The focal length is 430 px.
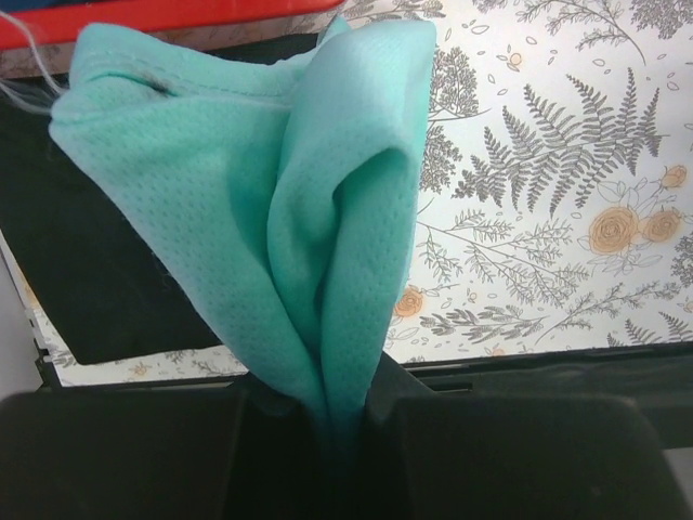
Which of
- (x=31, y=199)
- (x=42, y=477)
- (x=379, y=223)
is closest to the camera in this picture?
(x=42, y=477)

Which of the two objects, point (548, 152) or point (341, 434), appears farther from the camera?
point (548, 152)

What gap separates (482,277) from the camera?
346 millimetres

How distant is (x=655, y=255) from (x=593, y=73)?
0.16m

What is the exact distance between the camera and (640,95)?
0.969 feet

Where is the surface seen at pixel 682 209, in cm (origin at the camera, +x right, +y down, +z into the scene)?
(27.3, -4.3, 33.3)

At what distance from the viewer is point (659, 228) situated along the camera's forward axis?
0.34 metres

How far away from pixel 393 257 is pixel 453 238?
10.48 inches

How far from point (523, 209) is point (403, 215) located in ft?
0.93

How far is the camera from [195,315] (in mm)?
331

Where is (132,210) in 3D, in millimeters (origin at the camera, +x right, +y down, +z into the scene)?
(-36, -9, 73)

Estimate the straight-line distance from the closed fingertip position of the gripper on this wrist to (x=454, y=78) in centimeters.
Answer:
21.1

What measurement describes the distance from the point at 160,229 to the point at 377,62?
0.166ft

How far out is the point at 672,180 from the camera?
322 millimetres

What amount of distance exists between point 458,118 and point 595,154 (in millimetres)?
109

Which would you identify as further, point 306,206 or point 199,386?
point 199,386

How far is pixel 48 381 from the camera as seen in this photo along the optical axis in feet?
1.26

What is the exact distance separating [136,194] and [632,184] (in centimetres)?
36.4

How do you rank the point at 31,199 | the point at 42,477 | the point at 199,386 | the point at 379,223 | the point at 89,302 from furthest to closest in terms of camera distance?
the point at 199,386, the point at 89,302, the point at 31,199, the point at 379,223, the point at 42,477

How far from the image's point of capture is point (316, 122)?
0.08 metres

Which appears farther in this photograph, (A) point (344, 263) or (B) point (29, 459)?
(A) point (344, 263)

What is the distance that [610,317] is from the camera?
1.216 feet

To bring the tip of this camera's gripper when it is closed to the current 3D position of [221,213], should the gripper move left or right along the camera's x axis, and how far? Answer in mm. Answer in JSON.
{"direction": "left", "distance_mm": 20}

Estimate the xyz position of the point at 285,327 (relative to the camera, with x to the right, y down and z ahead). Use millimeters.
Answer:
(-10, 13, 84)

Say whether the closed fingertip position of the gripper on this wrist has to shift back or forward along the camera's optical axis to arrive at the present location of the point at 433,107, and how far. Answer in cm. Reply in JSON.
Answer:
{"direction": "forward", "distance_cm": 14.1}

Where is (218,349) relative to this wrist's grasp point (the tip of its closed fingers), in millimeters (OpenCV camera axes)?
(-100, 54, 209)

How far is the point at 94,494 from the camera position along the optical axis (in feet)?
0.10
